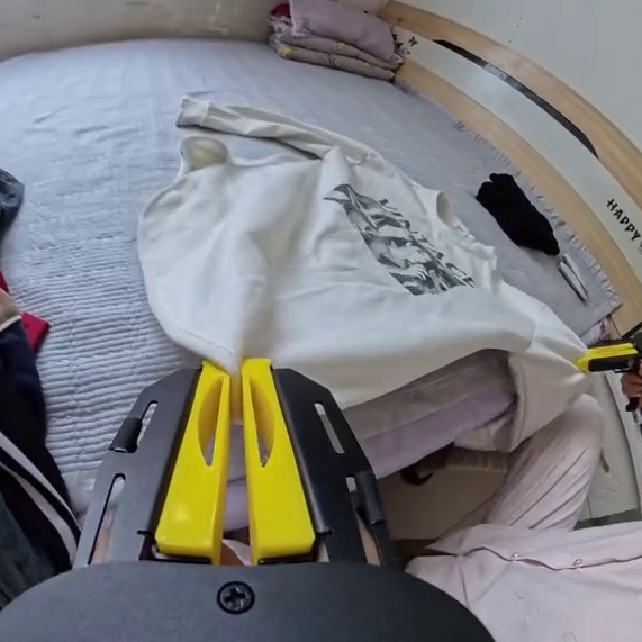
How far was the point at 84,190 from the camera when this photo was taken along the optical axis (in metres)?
0.406

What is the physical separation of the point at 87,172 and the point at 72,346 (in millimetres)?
371

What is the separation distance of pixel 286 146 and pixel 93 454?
69.9 cm

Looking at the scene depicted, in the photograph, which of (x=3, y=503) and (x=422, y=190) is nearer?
(x=3, y=503)

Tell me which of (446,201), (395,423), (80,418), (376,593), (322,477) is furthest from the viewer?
(446,201)

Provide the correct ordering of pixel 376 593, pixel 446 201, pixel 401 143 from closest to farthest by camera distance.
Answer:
1. pixel 376 593
2. pixel 446 201
3. pixel 401 143

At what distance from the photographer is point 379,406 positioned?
379 mm

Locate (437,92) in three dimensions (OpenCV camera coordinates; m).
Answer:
(0.636, -1.116, 1.333)

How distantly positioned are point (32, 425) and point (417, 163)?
1.032 metres

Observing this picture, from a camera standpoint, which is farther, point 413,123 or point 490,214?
point 413,123

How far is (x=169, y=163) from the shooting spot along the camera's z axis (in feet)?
1.671

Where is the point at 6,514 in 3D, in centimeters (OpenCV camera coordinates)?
(-21.8, 13.9, 12.2)

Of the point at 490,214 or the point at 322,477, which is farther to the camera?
the point at 490,214

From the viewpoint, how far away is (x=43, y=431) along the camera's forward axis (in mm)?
210

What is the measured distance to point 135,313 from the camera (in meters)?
0.319

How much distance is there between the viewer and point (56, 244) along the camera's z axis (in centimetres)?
33.2

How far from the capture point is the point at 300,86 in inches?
39.99

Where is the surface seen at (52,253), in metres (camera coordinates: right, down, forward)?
(-0.354, -0.102, 0.322)

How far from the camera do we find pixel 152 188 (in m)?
0.456

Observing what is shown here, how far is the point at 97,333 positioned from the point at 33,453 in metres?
0.152

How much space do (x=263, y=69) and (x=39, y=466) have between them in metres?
1.451

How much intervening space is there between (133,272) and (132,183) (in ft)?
0.703

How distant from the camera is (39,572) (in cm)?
12.6
